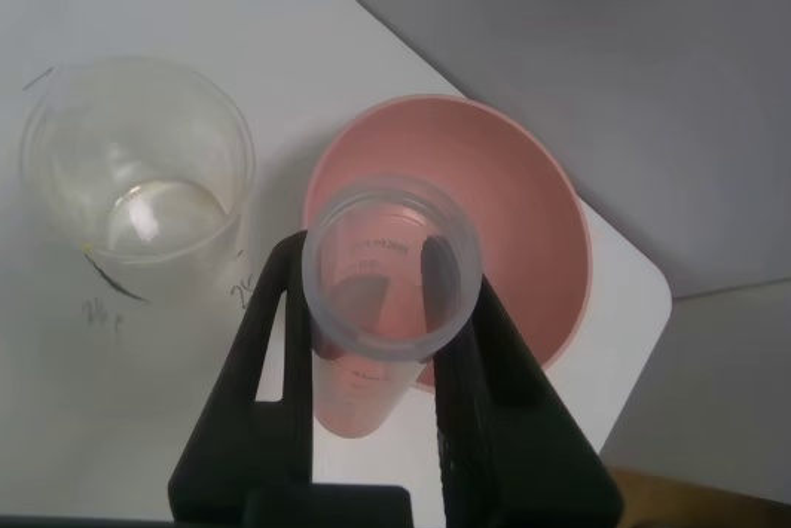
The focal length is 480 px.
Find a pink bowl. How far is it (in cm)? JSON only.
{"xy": [439, 139], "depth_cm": 26.8}
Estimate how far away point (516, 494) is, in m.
0.065
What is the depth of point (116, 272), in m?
0.261
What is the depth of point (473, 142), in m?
0.268
